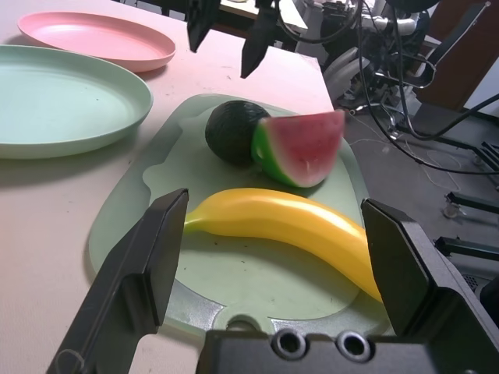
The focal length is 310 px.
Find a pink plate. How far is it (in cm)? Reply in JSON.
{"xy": [130, 44], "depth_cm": 47.0}
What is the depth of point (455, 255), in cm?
153.8
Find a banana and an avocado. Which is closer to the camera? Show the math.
Banana: pixel (293, 220), depth ≈ 20.9 cm
Avocado: pixel (231, 126), depth ≈ 26.2 cm
Compare the depths: 20.9 < 26.2
Answer: banana
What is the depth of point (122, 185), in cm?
23.4
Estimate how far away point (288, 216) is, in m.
0.210
